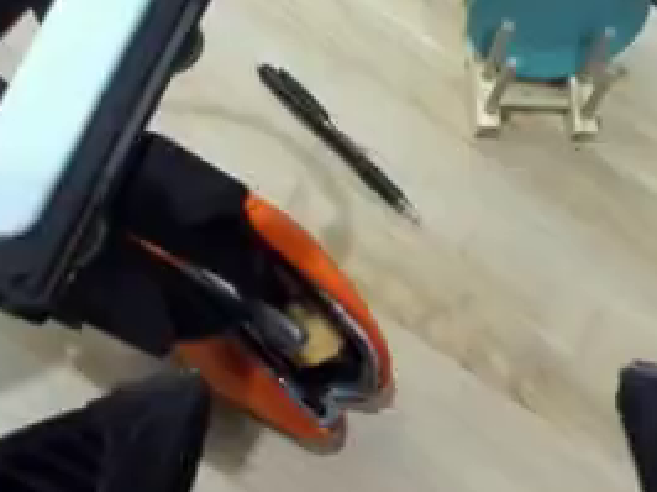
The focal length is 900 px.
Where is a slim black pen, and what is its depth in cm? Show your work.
Pixel: (337, 137)
Edge pixels: (261, 64), (418, 221)
Span in the image = √((418 − 261)² + (221 − 64)²) = 222 px
Actual span ≈ 14.6 cm
Distance from the camera = focal length × actual span / span in the image = 900 × 14.6 / 222 = 59.2 cm
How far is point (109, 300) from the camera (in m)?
0.377
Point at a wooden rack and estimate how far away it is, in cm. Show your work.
Pixel: (584, 100)
Edge pixels: (472, 79), (610, 83)
Span in the image = √((610 − 472)² + (83 − 79)²) = 138 px
Actual span ≈ 9.6 cm
Distance from the camera = focal length × actual span / span in the image = 900 × 9.6 / 138 = 62.6 cm
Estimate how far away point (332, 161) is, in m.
0.591
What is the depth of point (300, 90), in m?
0.594
